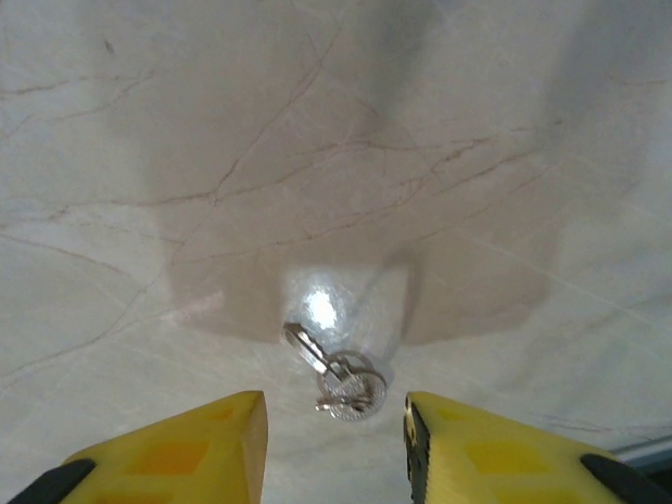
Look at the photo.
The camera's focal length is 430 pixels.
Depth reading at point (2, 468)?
Approx. 128 mm.
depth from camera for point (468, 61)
Approx. 79 mm.
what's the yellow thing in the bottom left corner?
It's one of the gripper's fingers.
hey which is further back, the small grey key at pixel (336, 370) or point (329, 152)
The small grey key at pixel (336, 370).
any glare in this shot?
yes, one bright spot near the center
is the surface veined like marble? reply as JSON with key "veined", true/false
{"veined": true}
